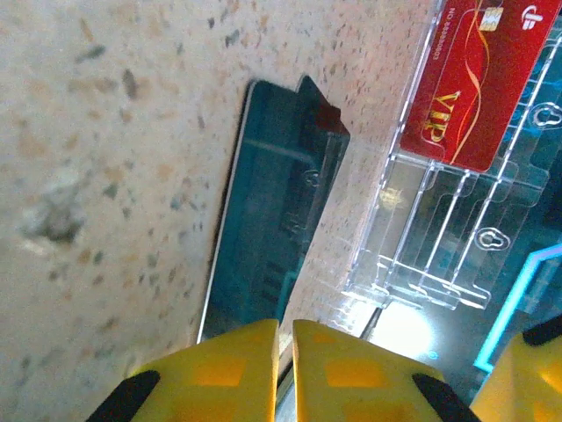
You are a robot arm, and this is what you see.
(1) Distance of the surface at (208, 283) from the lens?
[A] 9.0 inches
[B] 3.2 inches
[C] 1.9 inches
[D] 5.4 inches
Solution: [B]
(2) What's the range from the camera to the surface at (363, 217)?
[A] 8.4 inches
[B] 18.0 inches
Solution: [A]
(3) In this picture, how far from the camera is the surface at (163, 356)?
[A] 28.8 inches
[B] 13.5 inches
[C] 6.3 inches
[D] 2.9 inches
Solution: [D]
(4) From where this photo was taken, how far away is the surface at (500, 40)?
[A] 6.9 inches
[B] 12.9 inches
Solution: [A]
